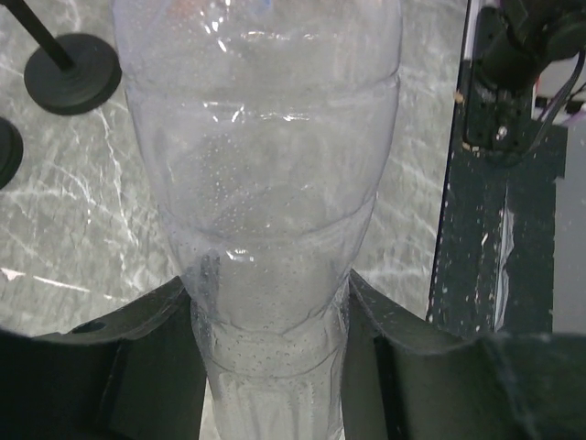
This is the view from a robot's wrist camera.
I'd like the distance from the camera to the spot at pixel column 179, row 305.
9.2 cm

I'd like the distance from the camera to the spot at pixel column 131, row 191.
38.8 cm

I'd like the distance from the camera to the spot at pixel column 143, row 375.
6.8 cm

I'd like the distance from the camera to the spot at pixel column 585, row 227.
37.1 cm

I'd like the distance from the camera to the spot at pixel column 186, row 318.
9.5 cm

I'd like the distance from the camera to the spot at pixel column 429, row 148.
40.1 cm

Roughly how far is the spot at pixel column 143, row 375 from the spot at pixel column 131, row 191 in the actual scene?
35.7 cm

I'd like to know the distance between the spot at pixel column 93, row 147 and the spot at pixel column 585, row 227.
54.1 cm

